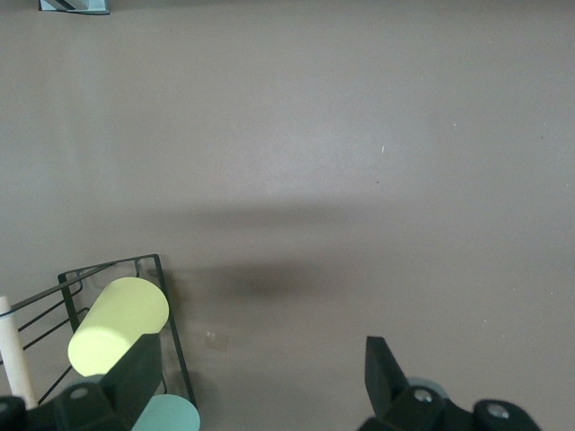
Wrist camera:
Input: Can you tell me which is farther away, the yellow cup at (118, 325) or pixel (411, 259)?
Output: Pixel (411, 259).
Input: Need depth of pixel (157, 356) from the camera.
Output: 14.5 cm.
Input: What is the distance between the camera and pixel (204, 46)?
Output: 42.1 cm.
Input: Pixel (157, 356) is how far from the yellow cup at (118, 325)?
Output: 20.0 cm.
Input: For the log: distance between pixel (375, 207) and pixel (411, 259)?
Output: 8.3 cm.
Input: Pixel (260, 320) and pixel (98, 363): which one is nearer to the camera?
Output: Pixel (98, 363).
